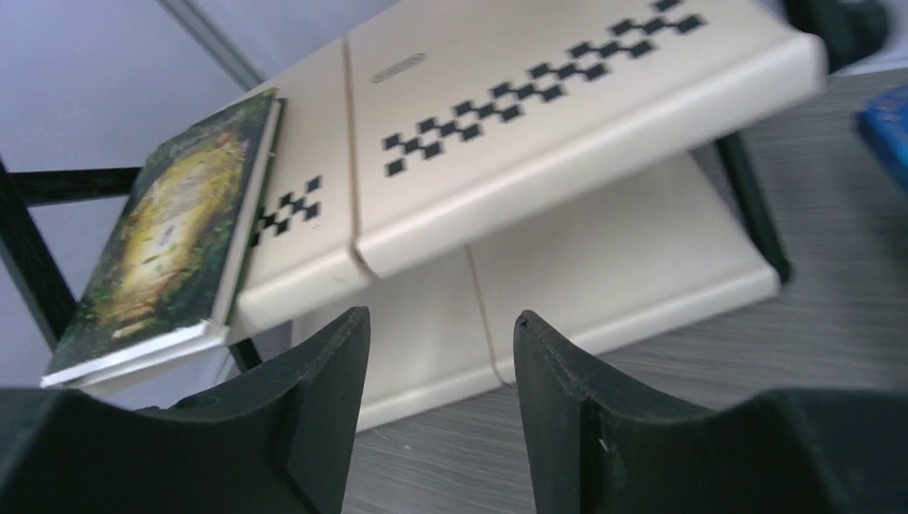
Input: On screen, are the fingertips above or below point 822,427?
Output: above
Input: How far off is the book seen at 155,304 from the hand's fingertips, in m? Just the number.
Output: 0.215
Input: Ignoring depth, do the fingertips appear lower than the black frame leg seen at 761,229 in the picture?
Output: yes
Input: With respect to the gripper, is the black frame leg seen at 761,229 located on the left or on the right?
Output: right
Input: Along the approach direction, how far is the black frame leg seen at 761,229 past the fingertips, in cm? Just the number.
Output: 15.6
